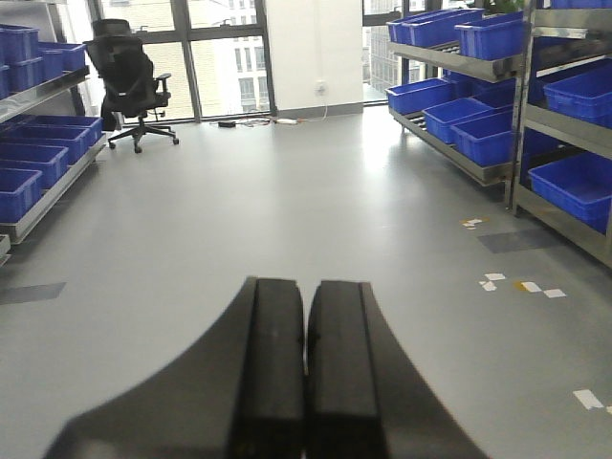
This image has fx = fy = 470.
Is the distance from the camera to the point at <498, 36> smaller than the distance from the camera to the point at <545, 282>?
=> No.
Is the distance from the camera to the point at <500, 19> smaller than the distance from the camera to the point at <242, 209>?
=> Yes.
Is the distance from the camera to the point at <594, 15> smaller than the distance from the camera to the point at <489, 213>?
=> Yes.
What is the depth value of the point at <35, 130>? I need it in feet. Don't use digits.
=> Eleven feet.
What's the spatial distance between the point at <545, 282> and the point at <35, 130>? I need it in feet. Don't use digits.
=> Ten feet.
